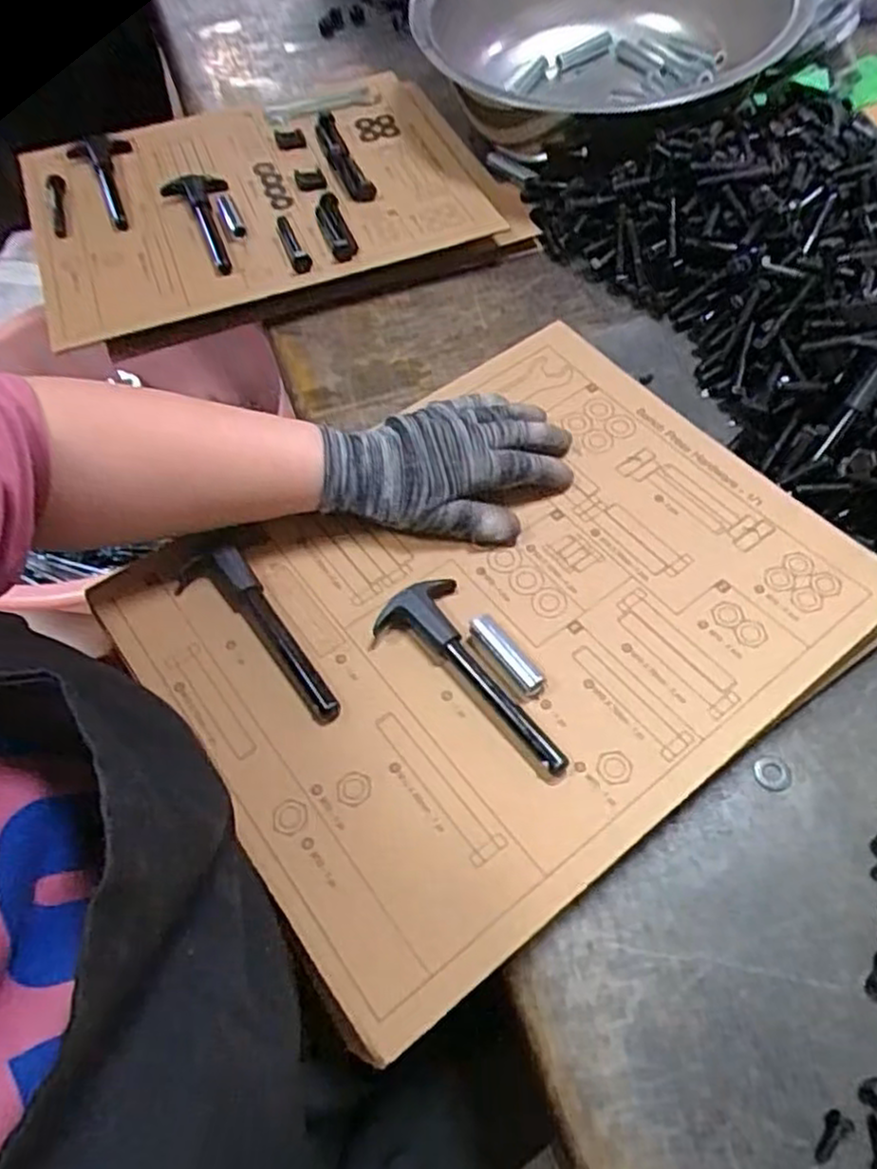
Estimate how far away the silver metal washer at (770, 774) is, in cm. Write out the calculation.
Edges: (753, 774), (791, 774)
True size parallel to the image plane: about 2.1 cm
Size in pixels = 791 - 753 = 38 px
Focal length: about 750 px
Distance = focal length * true size / size in pixels = 750 * 2.1 / 38 = 41.4 cm
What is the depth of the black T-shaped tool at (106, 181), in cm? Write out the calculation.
Edges: (73, 144), (127, 230)
True size parallel to the image plane: about 9.0 cm
Size in pixels = sqrt((127 - 73)^2 + (230 - 144)^2) = 102 px
Distance = focal length * true size / size in pixels = 750 * 9.0 / 102 = 66.2 cm
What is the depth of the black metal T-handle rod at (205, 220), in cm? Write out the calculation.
Edges: (166, 183), (231, 273)
True size parallel to the image plane: about 9.3 cm
Size in pixels = sqrt((231 - 166)^2 + (273 - 183)^2) = 111 px
Distance = focal length * true size / size in pixels = 750 * 9.3 / 111 = 62.8 cm
